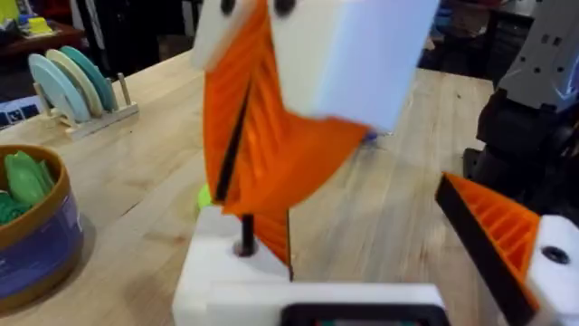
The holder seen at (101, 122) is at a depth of 0.547 meters.
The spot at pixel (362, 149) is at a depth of 0.539 meters.
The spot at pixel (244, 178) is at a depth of 0.130 meters.
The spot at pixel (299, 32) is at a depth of 0.097 meters.
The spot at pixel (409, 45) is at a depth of 0.099 meters.
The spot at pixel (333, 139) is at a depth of 0.107 meters.
